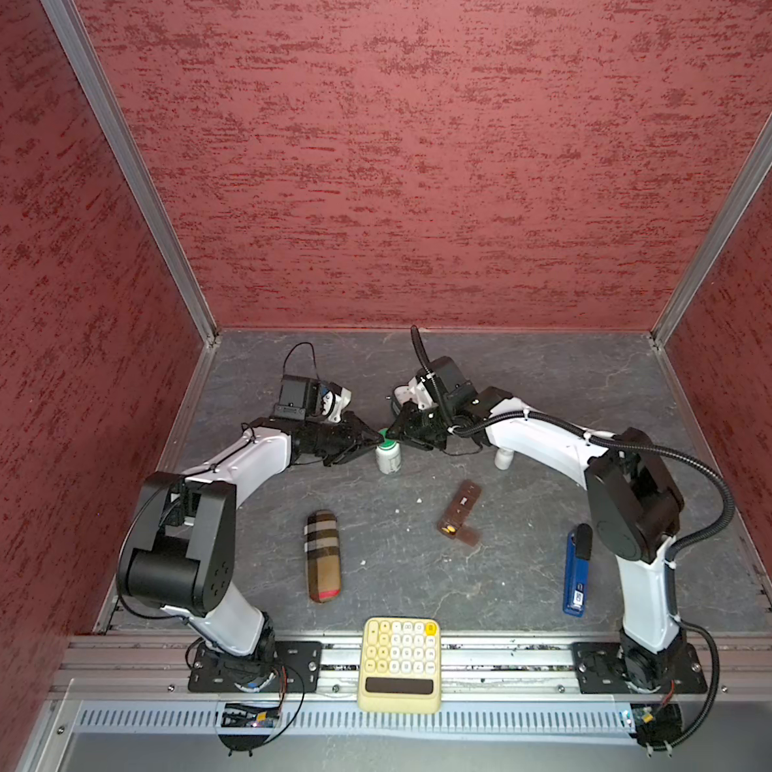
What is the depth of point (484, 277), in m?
1.128
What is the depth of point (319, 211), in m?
1.001
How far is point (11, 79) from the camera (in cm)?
65.9
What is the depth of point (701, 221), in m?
1.024
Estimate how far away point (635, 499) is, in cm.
52.5
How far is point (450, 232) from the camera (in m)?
1.037
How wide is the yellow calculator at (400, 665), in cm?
12.9
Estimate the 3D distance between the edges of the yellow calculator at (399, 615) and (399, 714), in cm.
13.3
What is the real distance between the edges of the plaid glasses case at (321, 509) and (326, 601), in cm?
15.9
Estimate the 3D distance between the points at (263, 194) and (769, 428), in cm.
109.7
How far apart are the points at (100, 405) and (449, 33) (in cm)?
86.4
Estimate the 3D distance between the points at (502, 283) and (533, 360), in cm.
20.8
